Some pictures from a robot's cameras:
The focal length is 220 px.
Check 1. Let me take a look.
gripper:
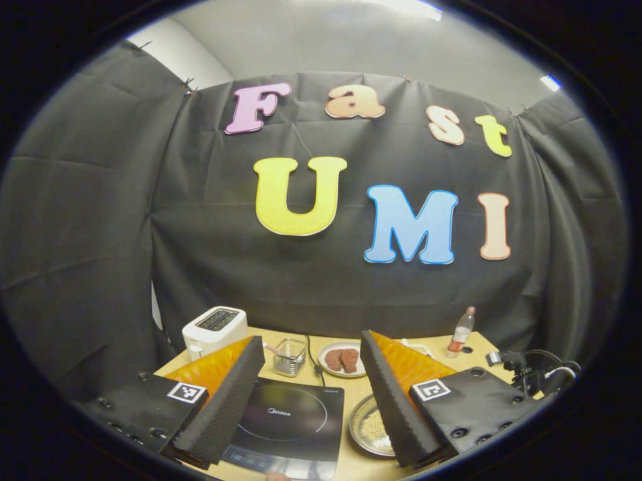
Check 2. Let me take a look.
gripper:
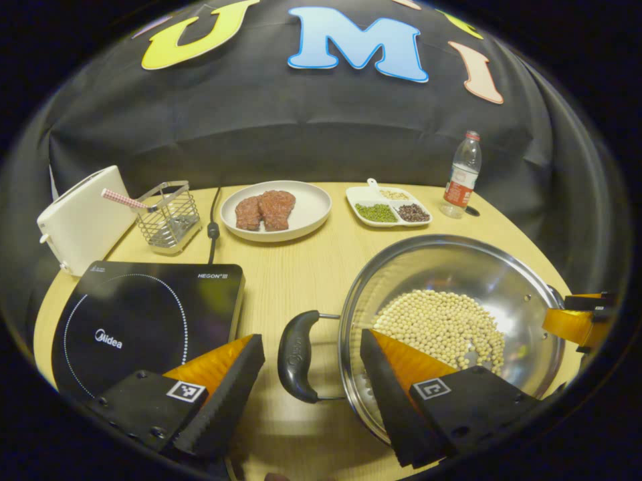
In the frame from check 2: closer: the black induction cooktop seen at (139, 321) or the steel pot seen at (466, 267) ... black induction cooktop
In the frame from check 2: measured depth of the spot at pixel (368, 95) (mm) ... 403
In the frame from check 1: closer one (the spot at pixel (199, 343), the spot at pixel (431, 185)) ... spot at pixel (199, 343)
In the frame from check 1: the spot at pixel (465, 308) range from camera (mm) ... 761
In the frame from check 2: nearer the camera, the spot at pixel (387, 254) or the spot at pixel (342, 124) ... spot at pixel (387, 254)
